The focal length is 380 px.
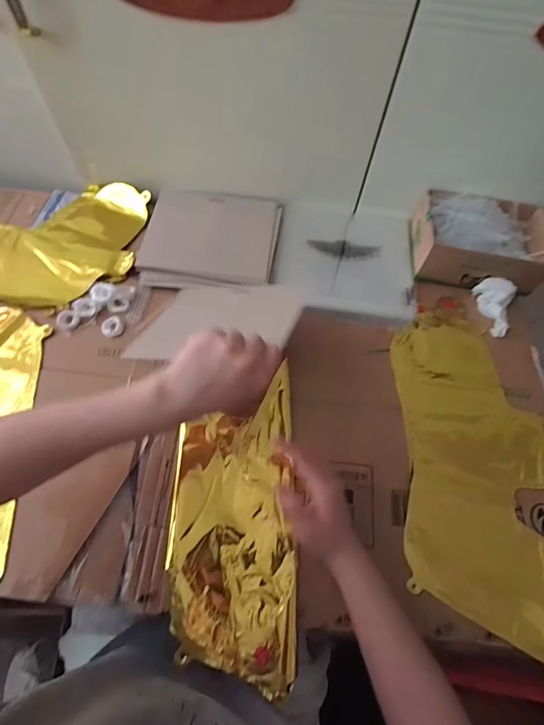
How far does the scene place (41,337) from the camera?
50.9 centimetres

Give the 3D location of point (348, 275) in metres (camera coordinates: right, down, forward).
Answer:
(0.140, -0.161, 0.694)

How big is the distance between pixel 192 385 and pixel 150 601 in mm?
254

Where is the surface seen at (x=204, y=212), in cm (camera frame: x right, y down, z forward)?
(-11.2, -24.7, 62.3)

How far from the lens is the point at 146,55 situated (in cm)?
51.3

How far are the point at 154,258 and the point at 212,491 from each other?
0.358 m

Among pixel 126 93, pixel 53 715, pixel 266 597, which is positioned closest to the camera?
pixel 53 715

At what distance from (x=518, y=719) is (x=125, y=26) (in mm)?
1186

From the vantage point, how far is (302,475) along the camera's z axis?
1.225 feet

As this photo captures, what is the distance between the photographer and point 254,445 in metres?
0.459

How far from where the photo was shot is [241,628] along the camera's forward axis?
1.259ft

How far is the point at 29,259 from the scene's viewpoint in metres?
0.599

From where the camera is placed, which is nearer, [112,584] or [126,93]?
[112,584]

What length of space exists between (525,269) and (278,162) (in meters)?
0.427

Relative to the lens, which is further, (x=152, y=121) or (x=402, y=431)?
(x=152, y=121)

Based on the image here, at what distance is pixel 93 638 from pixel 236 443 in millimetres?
367

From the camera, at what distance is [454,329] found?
1.792 ft

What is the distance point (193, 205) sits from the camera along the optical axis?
24.48 inches

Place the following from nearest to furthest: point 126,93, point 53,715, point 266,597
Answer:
1. point 53,715
2. point 266,597
3. point 126,93

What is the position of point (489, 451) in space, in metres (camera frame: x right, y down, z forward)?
(0.268, 0.110, 0.466)

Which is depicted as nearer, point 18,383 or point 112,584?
point 112,584

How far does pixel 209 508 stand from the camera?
0.429 metres

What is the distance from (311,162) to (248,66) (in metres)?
0.168
